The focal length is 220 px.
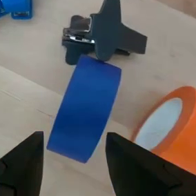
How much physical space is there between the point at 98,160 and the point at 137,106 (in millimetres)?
50

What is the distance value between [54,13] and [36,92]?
6.0cm

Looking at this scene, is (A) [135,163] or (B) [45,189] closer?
(A) [135,163]

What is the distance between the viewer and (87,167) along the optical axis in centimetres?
17.1

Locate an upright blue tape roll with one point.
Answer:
(84, 110)

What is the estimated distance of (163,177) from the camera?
0.067 meters

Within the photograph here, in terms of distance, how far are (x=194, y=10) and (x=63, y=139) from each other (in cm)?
13.5

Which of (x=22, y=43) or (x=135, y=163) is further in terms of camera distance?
(x=22, y=43)

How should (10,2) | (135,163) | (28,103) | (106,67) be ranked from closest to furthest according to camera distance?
(135,163) < (106,67) < (10,2) < (28,103)

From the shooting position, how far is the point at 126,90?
173 millimetres

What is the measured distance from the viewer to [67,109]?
4.36 inches

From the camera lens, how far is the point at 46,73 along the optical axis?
166 millimetres

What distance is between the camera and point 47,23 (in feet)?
0.543

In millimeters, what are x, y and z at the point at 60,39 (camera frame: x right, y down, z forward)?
(-28, -44, 167)

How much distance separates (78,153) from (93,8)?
0.353 feet

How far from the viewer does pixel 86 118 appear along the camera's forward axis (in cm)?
11.2

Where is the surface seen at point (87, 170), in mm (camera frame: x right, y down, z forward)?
(-9, 56, 171)

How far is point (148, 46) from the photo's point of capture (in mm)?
174
